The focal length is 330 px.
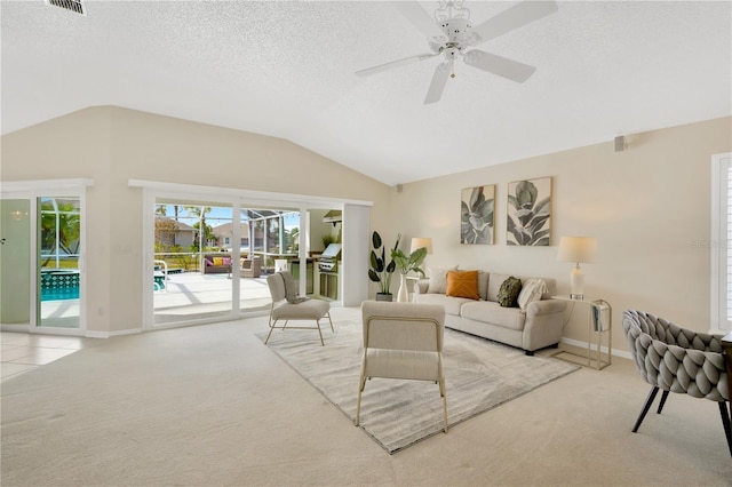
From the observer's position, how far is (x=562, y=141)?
14.8ft

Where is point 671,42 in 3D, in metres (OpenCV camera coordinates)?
(2.50, -1.64, 2.72)

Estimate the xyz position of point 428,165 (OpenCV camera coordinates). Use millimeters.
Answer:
(1148, -1443, 6141)

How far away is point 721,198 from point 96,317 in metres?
7.71

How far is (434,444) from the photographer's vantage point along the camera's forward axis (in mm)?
2293

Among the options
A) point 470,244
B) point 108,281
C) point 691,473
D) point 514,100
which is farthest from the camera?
point 470,244

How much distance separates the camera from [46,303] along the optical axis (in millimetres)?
4887

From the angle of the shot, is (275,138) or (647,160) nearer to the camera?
(647,160)

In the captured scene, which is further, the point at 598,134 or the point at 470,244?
the point at 470,244

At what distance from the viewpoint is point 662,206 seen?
12.5 feet

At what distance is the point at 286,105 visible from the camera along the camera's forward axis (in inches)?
185

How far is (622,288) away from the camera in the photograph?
4.14 m

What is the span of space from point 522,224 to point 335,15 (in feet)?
12.7

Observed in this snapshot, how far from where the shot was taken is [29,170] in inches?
184

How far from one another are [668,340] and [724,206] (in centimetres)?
188

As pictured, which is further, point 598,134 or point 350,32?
point 598,134

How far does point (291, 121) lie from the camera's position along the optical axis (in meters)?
5.31

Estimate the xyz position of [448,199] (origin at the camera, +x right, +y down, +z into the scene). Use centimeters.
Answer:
(158, -84, 636)

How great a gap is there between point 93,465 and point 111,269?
3408 mm

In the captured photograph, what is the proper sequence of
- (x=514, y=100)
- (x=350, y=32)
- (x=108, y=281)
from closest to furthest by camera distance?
(x=350, y=32) < (x=514, y=100) < (x=108, y=281)

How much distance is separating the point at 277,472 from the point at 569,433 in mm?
2056

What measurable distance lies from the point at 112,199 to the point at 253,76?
275cm

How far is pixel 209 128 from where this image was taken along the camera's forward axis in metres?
5.43
